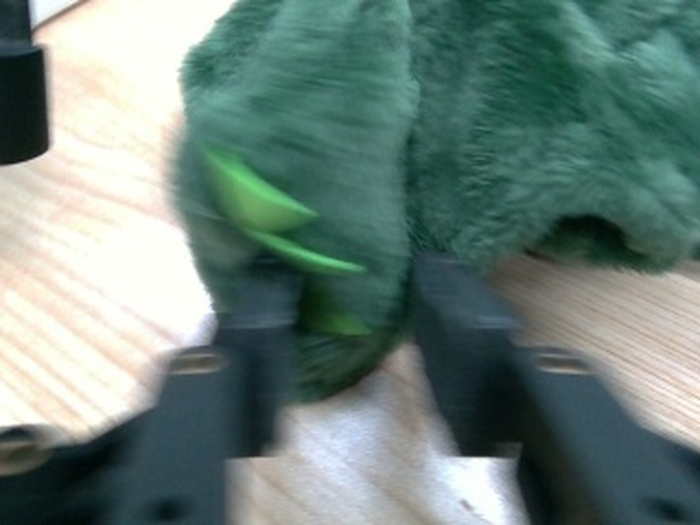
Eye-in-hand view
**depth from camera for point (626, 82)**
I'd estimate 9.1 cm.

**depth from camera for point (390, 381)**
I'd estimate 12.0 cm.

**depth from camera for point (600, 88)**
I'd estimate 9.1 cm.

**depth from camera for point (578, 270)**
I'd estimate 14.1 cm.

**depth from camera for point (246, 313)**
I'd estimate 7.0 cm.

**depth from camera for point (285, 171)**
I'd estimate 7.5 cm.

